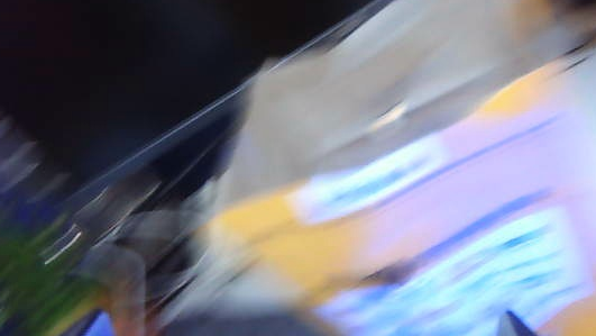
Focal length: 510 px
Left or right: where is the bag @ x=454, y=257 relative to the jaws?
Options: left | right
right

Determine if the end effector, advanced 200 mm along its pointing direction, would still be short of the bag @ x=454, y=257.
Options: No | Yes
No

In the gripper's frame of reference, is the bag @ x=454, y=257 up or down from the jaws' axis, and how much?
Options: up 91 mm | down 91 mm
down 91 mm

